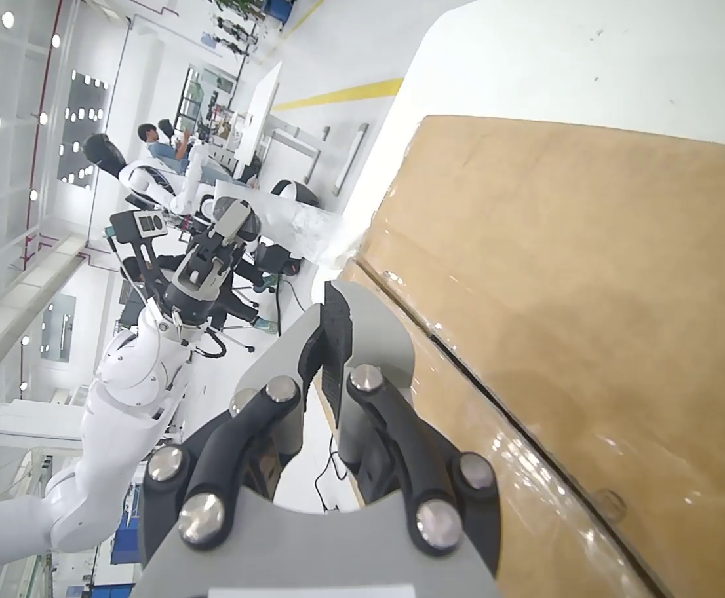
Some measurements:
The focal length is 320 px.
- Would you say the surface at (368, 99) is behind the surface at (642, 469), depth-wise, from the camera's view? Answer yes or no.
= Yes.
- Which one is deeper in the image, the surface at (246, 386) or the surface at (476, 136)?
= surface at (476, 136)
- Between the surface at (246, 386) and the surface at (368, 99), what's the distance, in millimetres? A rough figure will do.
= 2399
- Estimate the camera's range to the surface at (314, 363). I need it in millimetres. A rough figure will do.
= 107
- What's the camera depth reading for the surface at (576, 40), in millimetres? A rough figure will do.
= 318
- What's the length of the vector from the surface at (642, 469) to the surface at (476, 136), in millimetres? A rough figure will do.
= 176
